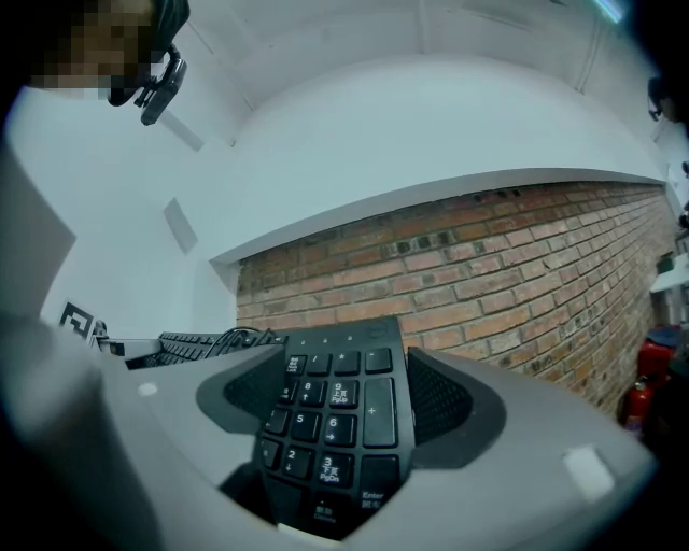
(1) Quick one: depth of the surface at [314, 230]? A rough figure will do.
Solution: Approx. 53 cm.
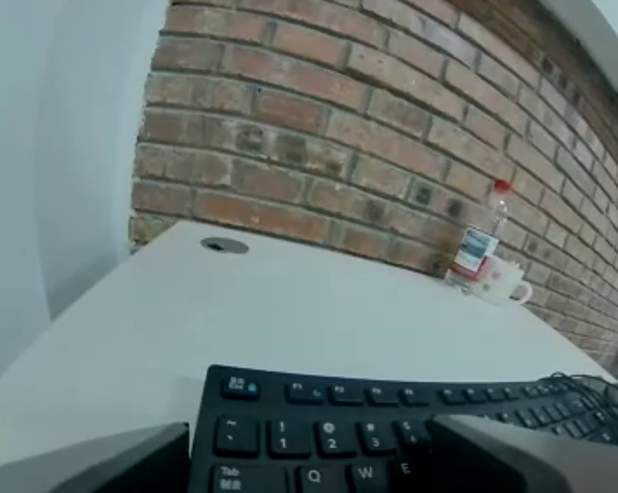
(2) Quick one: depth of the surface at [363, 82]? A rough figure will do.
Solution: Approx. 40 cm.
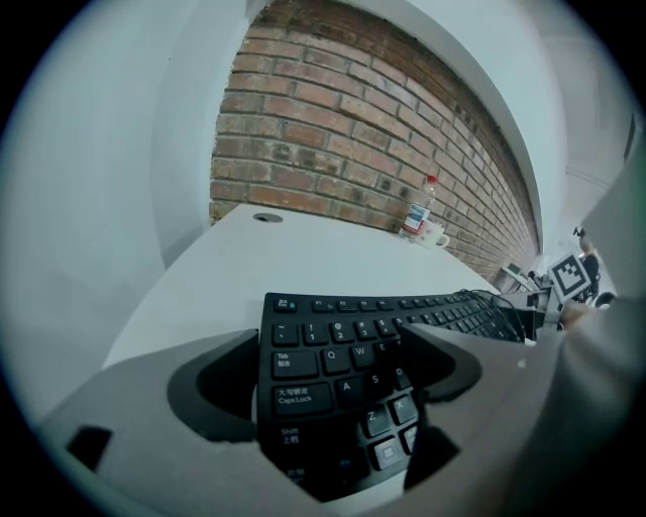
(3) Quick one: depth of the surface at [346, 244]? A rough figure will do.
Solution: Approx. 31 cm.
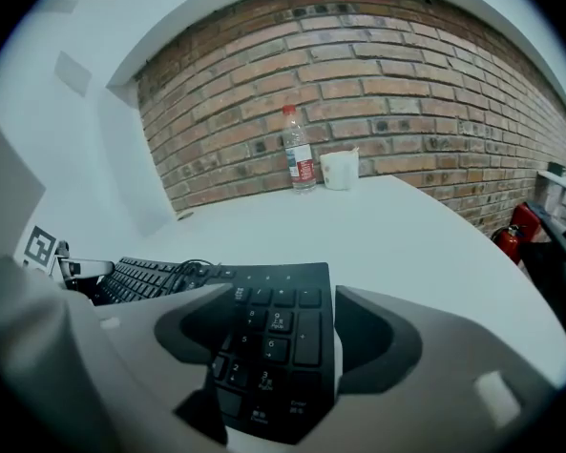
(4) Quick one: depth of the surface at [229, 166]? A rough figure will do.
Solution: Approx. 44 cm.
